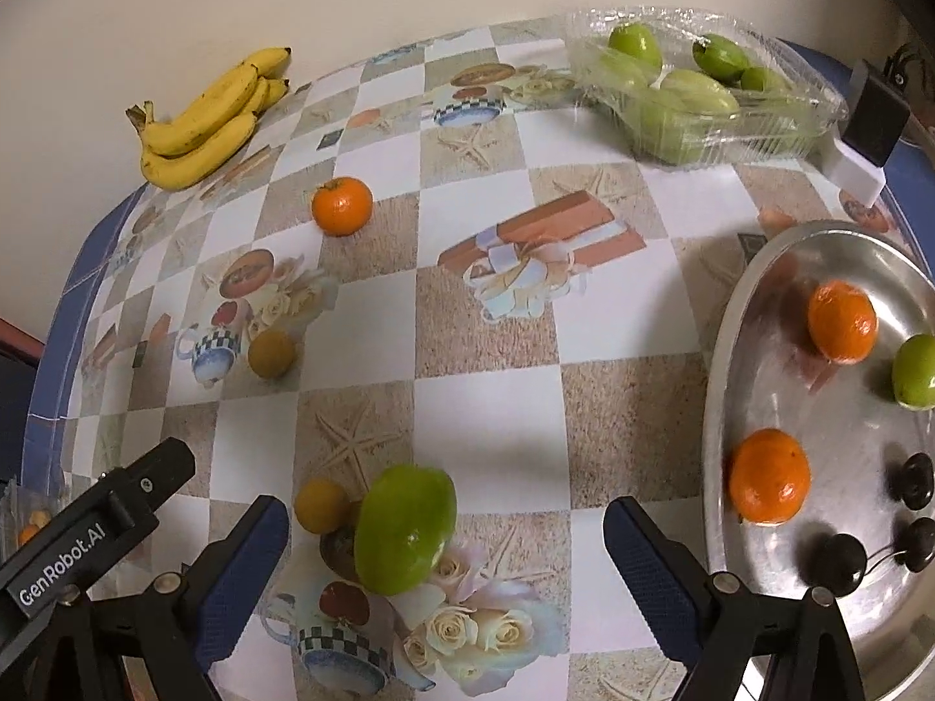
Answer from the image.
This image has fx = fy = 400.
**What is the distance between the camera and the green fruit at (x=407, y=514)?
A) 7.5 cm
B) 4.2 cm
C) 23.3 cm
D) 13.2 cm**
D

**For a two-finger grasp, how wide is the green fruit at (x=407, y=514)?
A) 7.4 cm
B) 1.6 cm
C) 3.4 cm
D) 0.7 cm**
C

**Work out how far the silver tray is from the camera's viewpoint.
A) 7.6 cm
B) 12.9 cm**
B

